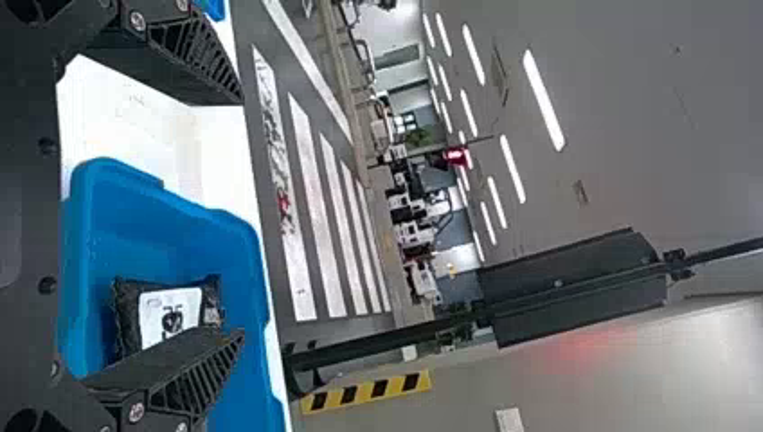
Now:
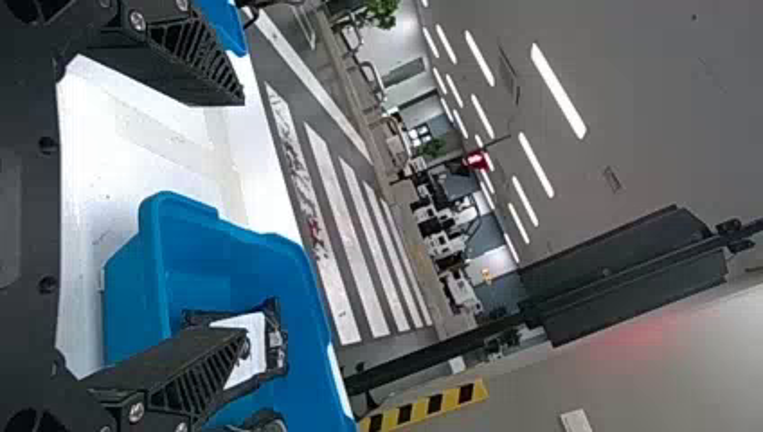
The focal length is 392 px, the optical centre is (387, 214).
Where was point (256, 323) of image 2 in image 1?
[191, 297]
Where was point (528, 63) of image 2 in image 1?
[519, 68]
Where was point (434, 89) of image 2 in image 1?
[426, 78]
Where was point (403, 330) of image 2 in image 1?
[361, 313]
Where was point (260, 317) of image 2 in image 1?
[196, 293]
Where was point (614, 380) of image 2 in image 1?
[551, 384]
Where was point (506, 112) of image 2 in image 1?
[492, 112]
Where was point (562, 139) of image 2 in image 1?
[541, 147]
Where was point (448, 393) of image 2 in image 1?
[394, 380]
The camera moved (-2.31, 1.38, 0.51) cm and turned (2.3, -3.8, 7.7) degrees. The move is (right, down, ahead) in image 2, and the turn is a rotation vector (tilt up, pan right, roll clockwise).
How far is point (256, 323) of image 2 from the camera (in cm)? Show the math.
Match in image 1: (191, 297)
Lens distortion: small
Corrected for the turn = (191, 297) rotated by (-2.3, 3.8, -7.7) degrees = (234, 334)
Parallax in x = 234 - 256 = -22 px
Pixels from centre = 234 - 387 = -153 px
Depth = (focal length * move right - pixels from centre * move ahead) / parallax = (392 * (-2.31) - (-153) * 0.51) / (-22) = (-905.52 - (-78.03)) / (-22) = -827.49 / (-22) = 37.6 cm
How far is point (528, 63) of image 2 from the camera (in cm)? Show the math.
Match in image 1: (519, 68)
Lens distortion: small
Corrected for the turn = (519, 68) rotated by (-2.3, 3.8, -7.7) degrees = (526, 64)
Parallax in x = 526 - 528 = -2 px, too small to triangulate
Estimated depth: about 498.1 cm
